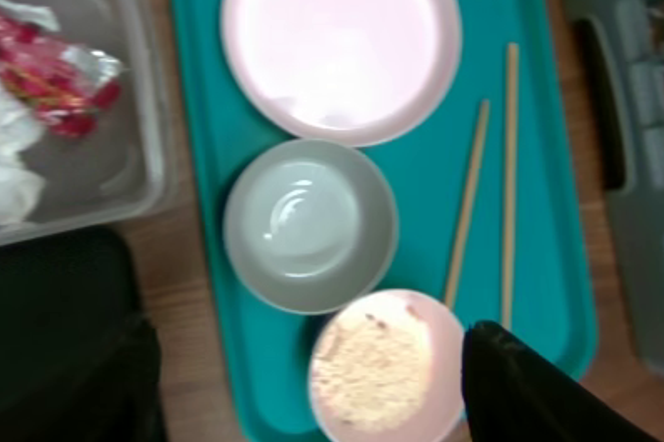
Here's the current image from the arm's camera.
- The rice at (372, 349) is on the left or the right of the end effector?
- right
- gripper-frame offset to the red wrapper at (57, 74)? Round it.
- 0.17m to the left; 0.04m down; 0.28m forward
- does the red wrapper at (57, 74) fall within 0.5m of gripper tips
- yes
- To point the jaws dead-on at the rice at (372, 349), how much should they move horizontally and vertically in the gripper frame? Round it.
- 0.04m to the right; 0.25m down
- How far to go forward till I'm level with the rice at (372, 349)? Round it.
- 0.23m
